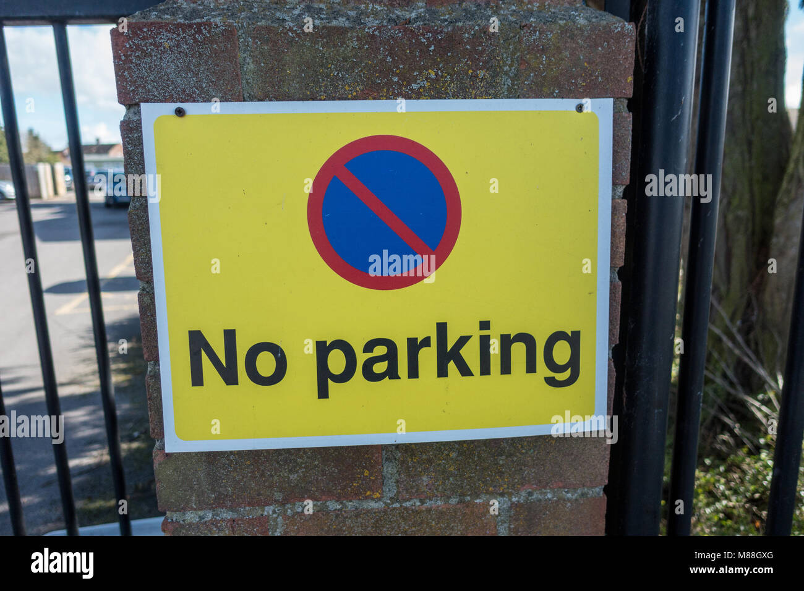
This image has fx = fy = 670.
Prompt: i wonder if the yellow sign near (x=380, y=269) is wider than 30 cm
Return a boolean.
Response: True

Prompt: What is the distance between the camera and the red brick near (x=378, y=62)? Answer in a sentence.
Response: The camera's distance to the red brick near (x=378, y=62) comes out to 54.1 cm.

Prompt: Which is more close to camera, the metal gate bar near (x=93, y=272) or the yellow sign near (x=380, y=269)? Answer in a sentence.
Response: Between the metal gate bar near (x=93, y=272) and the yellow sign near (x=380, y=269), the one closer to the camera is the yellow sign.

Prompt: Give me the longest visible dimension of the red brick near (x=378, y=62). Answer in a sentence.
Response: In real life, the red brick near (x=378, y=62) is about 21.9 cm long.

